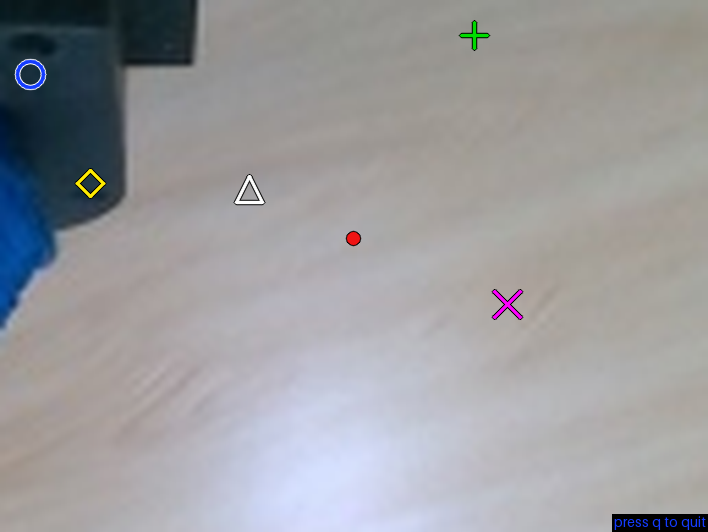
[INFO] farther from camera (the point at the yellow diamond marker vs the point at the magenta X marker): the point at the magenta X marker
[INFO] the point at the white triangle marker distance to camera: 27.0 cm
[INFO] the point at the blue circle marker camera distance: 8.3 cm
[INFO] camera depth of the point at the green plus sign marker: 24.1 cm
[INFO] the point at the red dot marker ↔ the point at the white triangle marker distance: 2.7 cm
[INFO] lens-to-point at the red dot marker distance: 27.9 cm
